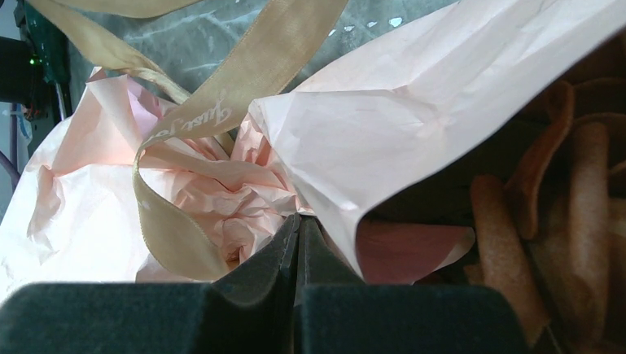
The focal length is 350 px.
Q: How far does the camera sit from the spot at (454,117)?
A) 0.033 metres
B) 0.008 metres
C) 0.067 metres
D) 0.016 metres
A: C
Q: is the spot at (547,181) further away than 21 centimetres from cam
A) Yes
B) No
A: B
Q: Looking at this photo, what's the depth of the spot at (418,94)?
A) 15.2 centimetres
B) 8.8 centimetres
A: B
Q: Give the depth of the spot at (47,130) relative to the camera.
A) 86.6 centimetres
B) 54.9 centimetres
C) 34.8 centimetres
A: C
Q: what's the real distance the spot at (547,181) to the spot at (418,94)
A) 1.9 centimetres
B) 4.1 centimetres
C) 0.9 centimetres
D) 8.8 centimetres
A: B
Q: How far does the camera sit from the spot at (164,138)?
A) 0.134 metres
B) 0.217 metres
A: A
